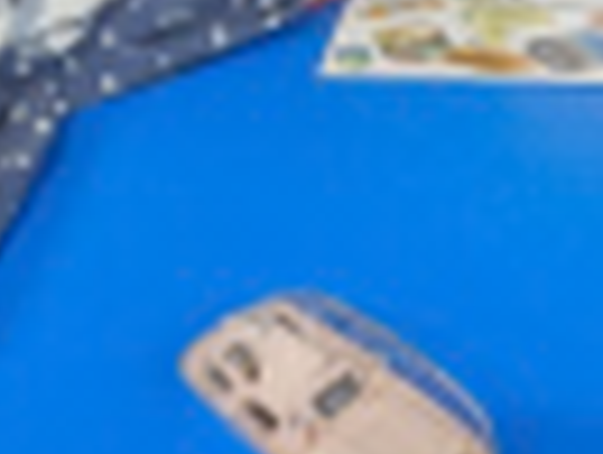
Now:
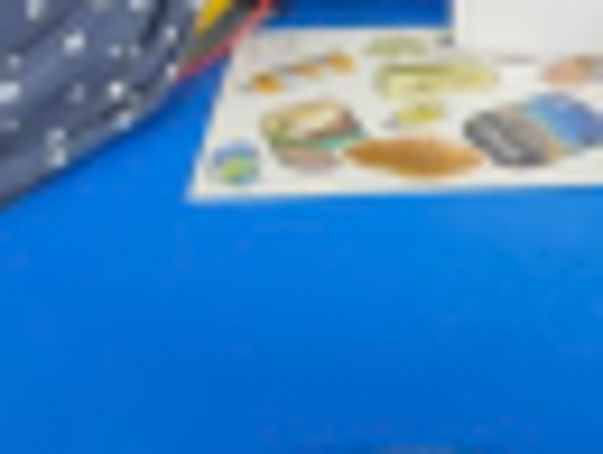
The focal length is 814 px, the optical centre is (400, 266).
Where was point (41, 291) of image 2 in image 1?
[204, 123]
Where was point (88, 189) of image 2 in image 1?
[237, 69]
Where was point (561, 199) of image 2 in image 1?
[593, 96]
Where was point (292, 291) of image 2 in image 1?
[392, 128]
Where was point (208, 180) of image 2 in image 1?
[333, 62]
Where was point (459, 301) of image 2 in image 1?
[511, 139]
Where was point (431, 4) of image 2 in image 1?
out of view
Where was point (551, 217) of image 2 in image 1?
[583, 100]
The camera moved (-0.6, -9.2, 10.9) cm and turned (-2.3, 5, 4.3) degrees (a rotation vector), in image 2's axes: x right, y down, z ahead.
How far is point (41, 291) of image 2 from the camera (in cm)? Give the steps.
In image 1: (204, 123)
Lens distortion: too large to triangulate
Estimated depth ≈ 29.4 cm
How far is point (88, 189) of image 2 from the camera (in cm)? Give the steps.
In image 1: (237, 69)
Lens distortion: too large to triangulate
Estimated depth ≈ 34.2 cm
